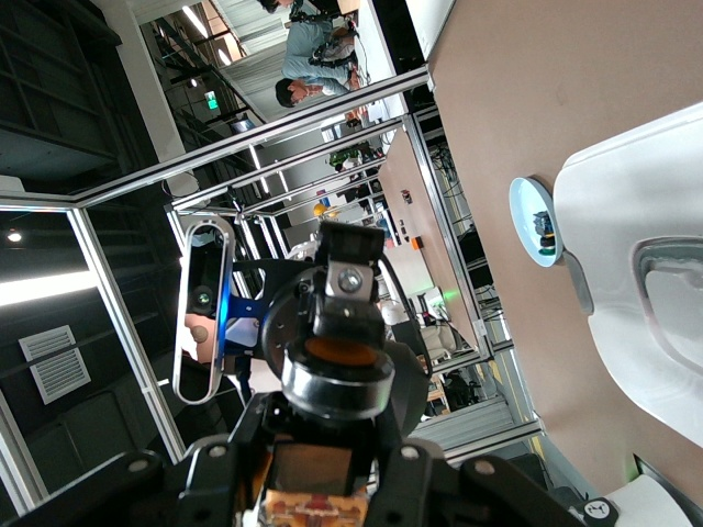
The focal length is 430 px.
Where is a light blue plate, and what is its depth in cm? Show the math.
Location: (531, 198)
Edge pixels: (524, 178), (545, 266)
Apparent span = √((545 − 524)² + (266 − 178)²) = 90 px
True span ≈ 17.8 cm
Distance = focal length × true span / apparent span = 430 × 17.8 / 90 = 85.0 cm
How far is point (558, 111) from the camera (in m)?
0.63
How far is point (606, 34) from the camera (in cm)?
47.9
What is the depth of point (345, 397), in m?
0.12
